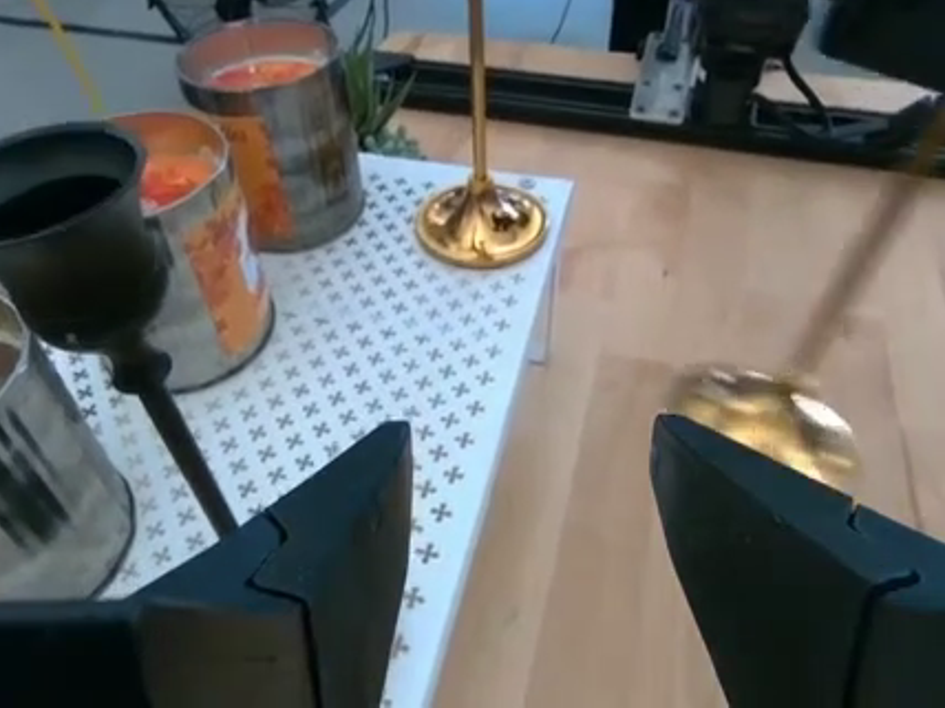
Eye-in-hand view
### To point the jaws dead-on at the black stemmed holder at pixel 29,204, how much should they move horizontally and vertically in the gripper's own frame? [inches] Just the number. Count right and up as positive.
[-3.2, 1.3]

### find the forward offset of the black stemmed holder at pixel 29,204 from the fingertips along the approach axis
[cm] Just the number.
1.8

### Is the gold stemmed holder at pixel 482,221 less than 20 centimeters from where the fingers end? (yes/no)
No.

